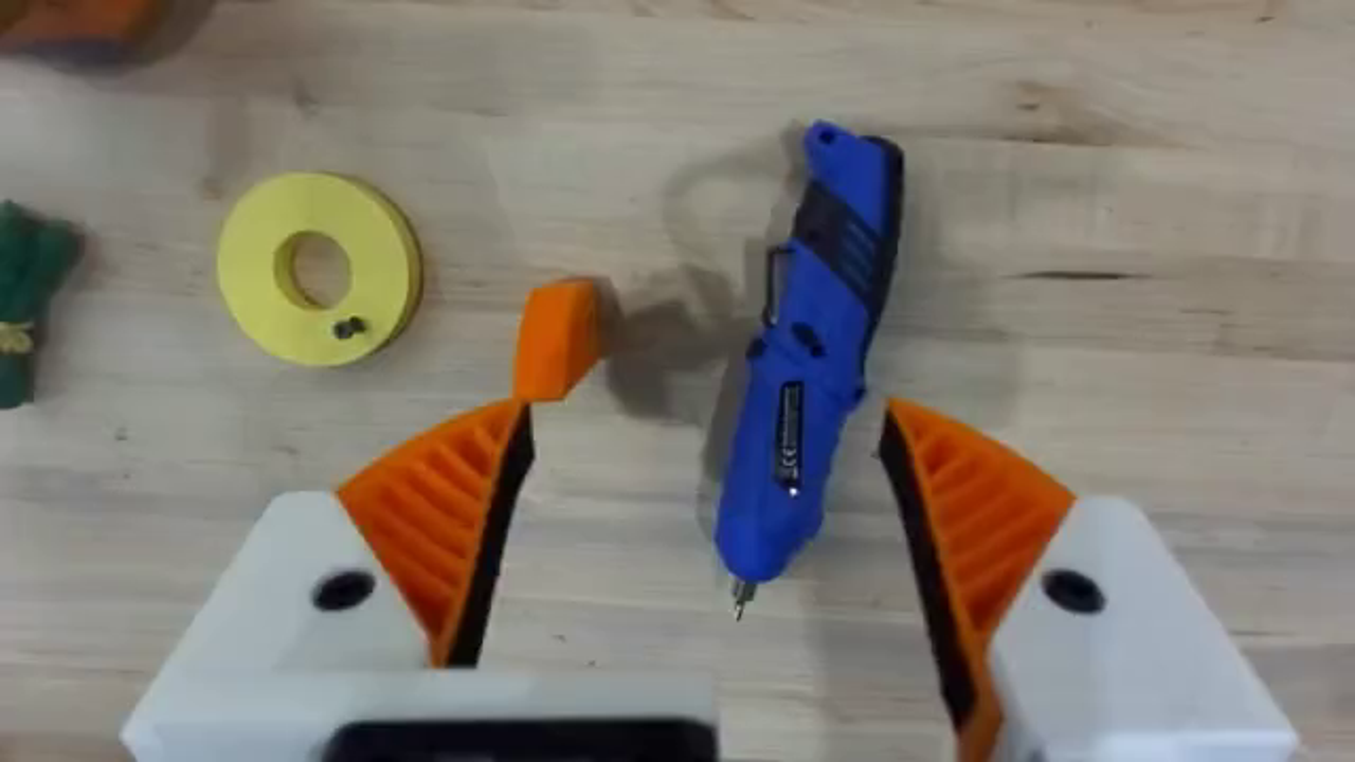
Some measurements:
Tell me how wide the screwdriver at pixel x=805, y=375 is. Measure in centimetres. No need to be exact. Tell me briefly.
About 5 centimeters across.

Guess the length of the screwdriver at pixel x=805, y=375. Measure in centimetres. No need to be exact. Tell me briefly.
I make the screwdriver at pixel x=805, y=375 about 20 centimeters.

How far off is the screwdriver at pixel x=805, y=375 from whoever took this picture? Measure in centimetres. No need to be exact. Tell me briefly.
That's 33 centimeters.

